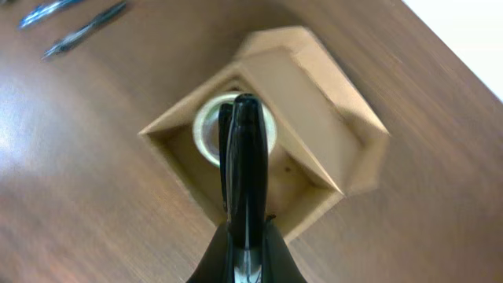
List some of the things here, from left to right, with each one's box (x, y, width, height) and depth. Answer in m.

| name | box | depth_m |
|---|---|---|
| cardboard box | [139, 27, 250, 215] | 0.331 |
| white tape roll | [193, 92, 84, 75] | 0.296 |

